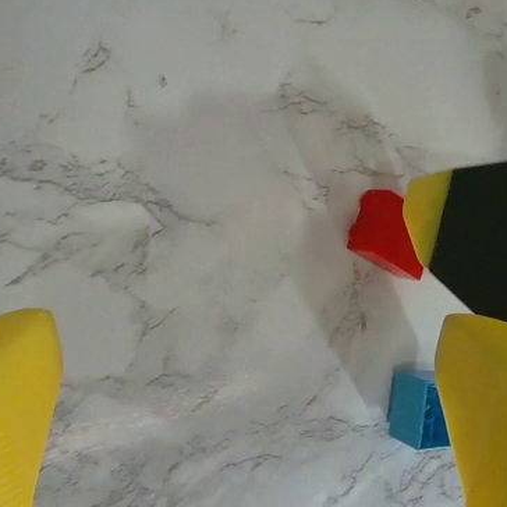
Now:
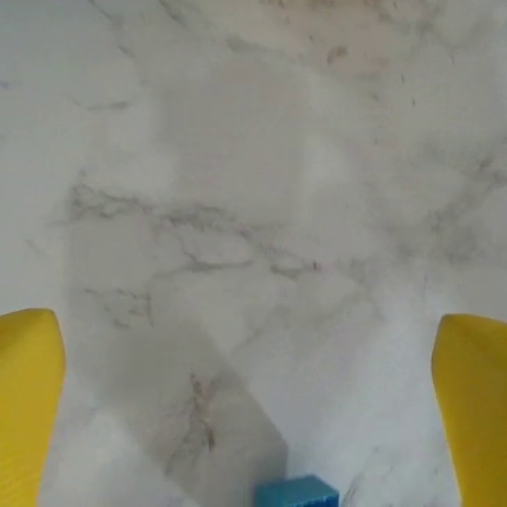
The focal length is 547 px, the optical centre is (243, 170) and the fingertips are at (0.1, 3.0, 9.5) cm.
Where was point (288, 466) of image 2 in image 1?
[417, 358]
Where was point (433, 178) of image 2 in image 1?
out of view
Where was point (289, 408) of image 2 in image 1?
[421, 308]
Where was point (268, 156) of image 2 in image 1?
[419, 88]
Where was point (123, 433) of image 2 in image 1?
[301, 301]
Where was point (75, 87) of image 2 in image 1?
[289, 1]
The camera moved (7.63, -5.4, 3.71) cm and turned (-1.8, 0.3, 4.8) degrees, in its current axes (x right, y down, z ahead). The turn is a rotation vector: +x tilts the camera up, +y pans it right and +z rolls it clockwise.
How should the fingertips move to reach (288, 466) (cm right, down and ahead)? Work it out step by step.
Same point in image 1: (417, 358)
Lens distortion: small
Without the rotation = (417, 358) rotated by (1.8, -0.3, -4.8) degrees = (426, 324)
Parallax in y = 324 - 466 = -142 px
Pixels from centre = 324 - 170 = 154 px
Depth = (focal length × move down - pixels from centre × move ahead) / parallax = (547 × (-5.4) - 154 × 3.71) / (-142) = (-2953.8 - 571.34) / (-142) = -3525.14 / (-142) = 24.8 cm
Right of the camera ≈ 2.1 cm
Down from the camera ≈ 13.6 cm
Offset = (right, down, depth) - fingertips = (2.1, 13.6, 24.8) - (0.1, 3.0, 9.5) = (2.0, 10.6, 15.3) cm
Would closing now pinch that exact spot? no
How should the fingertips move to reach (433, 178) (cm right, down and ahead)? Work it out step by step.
Same point in image 1: out of view, so can't triangulate
Depth ≈ 31.0 cm
Right of the camera = (x - centre x) × depth / focal length = (433 - 243) × 31.0 / 547 = 10.8 cm
Down from the camera = (y - centre y) × depth / focal length = (178 - 170) × 31.0 / 547 = 0.5 cm
Offset = (right, down, depth) - fingertips = (10.8, 0.5, 31.0) - (0.1, 3.0, 9.5) = (10.7, -2.5, 21.5) cm
Would closing now pinch that exact spot? no
